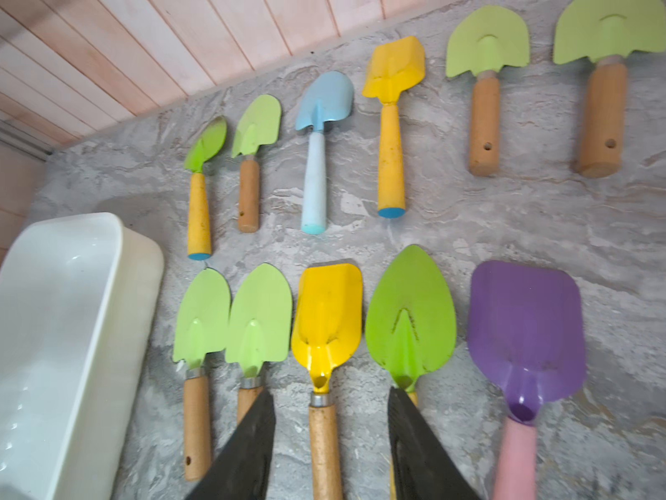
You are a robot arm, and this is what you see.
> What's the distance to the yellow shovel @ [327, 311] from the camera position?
25.1 centimetres from the camera.
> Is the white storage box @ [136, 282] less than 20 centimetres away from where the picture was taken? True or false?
false
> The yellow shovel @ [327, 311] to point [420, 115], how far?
Around 20.9 centimetres.
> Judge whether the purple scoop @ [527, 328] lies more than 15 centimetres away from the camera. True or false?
true
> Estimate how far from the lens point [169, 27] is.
It's roughly 39.0 centimetres from the lens.
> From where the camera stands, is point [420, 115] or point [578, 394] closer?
The closer one is point [578, 394].
